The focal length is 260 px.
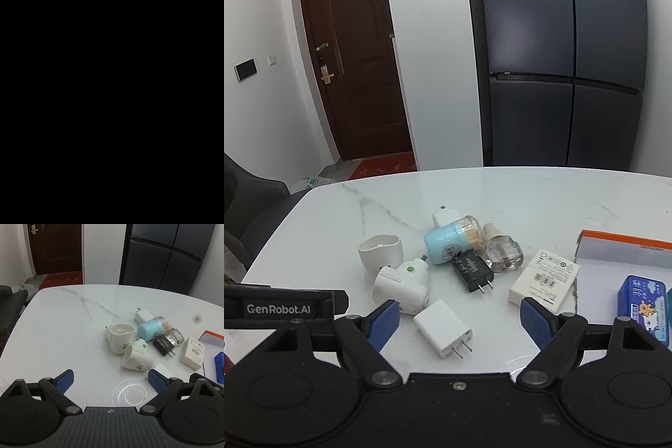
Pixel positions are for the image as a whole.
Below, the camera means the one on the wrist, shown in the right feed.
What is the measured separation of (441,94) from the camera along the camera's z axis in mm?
1080

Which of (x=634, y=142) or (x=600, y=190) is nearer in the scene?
(x=600, y=190)

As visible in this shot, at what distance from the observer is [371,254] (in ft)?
0.95

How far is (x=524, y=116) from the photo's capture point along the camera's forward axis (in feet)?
3.69

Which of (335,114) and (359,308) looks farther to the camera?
(335,114)

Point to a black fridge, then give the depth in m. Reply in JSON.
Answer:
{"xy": [565, 82], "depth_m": 0.986}

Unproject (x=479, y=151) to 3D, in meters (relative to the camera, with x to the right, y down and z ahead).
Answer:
(0.156, -0.365, 1.262)

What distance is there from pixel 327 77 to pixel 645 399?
2.51 m

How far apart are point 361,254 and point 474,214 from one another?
0.630 feet

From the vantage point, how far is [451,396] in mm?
48

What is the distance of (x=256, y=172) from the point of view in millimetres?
1390

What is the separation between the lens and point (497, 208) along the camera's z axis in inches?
16.35

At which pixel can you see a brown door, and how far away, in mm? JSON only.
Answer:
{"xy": [361, 79], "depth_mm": 1842}

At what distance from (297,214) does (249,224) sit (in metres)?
0.86

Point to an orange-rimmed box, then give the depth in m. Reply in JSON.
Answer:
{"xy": [644, 246], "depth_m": 0.264}

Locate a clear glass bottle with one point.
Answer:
(503, 253)

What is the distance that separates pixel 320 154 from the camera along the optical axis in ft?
7.12

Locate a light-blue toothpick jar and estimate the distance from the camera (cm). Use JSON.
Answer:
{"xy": [453, 239], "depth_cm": 31.6}

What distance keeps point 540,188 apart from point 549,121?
2.831 ft

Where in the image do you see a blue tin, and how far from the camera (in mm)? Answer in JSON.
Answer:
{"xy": [644, 309], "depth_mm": 205}

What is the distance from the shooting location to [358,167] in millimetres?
2227

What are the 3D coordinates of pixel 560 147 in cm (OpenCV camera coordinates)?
(56.8, -40.2, 119.6)
